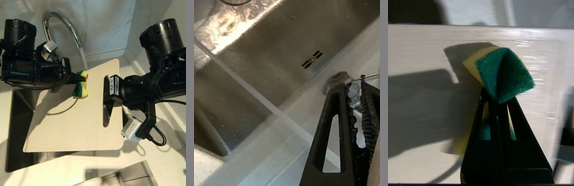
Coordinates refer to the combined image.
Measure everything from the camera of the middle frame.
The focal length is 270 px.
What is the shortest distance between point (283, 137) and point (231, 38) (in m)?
0.241

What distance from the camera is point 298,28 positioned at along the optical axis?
0.587 metres

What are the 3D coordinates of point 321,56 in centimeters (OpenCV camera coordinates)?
(7.2, -7.6, 55.4)

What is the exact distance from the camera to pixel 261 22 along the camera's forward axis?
0.606 meters

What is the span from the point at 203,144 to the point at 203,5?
251mm

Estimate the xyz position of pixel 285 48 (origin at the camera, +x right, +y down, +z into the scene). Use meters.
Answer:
(0.000, -0.093, 0.573)

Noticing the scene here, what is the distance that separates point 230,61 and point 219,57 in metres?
0.024

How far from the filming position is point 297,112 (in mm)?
554

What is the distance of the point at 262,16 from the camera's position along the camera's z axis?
2.001 feet

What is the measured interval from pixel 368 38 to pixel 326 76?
5.23 inches

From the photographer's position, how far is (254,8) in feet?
1.936

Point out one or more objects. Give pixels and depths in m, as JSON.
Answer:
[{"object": "sink", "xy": [298, 34], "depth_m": 0.581}]

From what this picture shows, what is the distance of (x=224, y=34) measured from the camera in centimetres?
58.2

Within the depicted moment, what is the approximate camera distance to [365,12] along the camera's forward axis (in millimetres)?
575

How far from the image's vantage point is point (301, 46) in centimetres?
57.0
